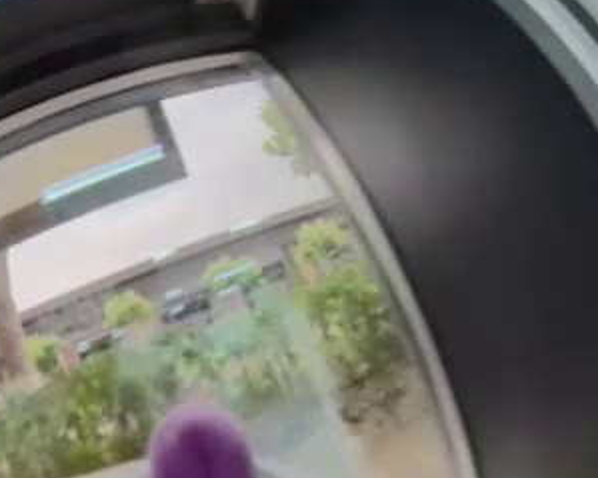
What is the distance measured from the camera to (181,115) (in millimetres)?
195

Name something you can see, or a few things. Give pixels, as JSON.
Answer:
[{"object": "glass", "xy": [81, 335]}]

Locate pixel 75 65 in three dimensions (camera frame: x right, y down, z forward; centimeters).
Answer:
(-12.1, -11.2, 14.2)

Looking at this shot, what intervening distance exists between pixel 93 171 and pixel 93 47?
76 mm

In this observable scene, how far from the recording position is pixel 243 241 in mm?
183

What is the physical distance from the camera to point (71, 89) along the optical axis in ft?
0.491

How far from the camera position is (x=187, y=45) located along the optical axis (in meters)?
0.182

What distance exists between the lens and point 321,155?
0.194m

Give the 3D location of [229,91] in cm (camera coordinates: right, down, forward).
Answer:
(-4.4, -10.6, 21.0)

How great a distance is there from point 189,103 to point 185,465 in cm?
21.4

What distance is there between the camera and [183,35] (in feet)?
0.578

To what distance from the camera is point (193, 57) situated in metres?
0.192

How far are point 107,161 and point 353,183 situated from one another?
0.495 ft

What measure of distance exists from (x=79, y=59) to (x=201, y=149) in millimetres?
93

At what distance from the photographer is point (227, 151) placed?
19.9 centimetres
